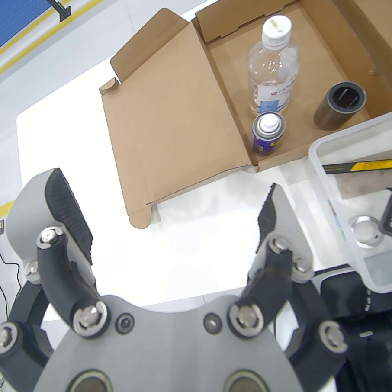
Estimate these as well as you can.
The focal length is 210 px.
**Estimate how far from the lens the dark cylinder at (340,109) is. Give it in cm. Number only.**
28.3

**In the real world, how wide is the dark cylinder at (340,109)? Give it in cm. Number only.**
5.0

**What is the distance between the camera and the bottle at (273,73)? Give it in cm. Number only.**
25.7

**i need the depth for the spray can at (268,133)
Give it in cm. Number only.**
28.3

